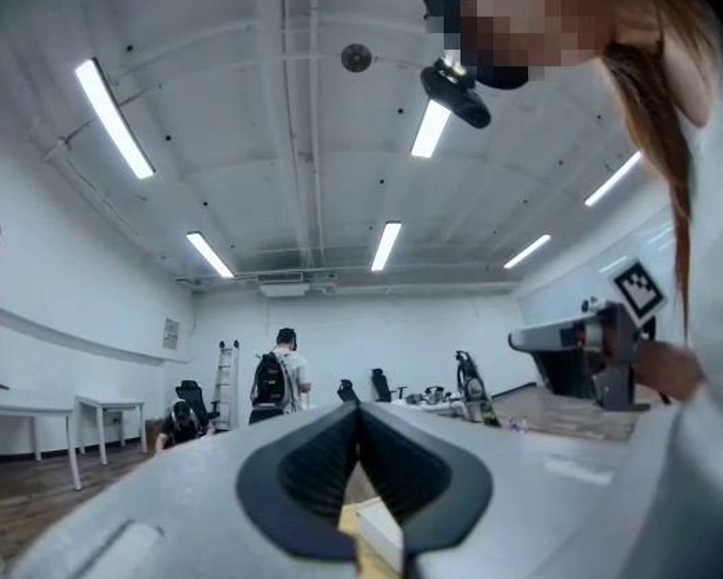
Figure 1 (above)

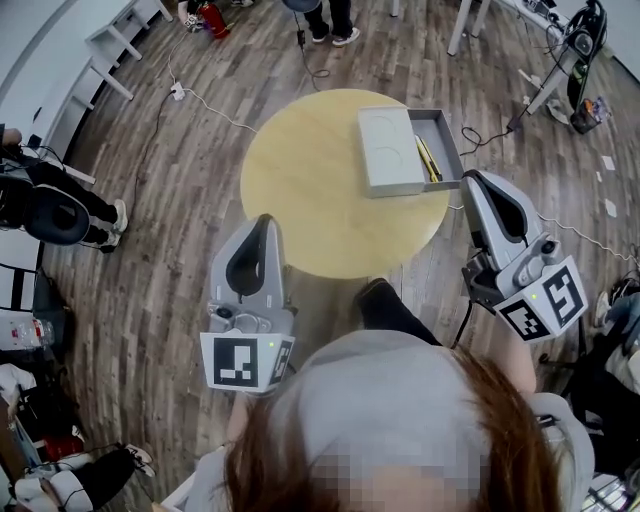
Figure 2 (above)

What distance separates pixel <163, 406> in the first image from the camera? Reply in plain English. Its depth is about 2.33 meters.
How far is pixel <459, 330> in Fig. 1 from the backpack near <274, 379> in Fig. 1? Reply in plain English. 4.11 meters or so.
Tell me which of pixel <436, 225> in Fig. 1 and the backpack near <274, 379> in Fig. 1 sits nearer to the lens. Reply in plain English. The backpack near <274, 379> in Fig. 1, I think.
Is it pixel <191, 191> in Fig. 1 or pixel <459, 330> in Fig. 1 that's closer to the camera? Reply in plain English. Pixel <191, 191> in Fig. 1 sits closer.
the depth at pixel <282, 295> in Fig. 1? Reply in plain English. Somewhere near 3.86 meters.
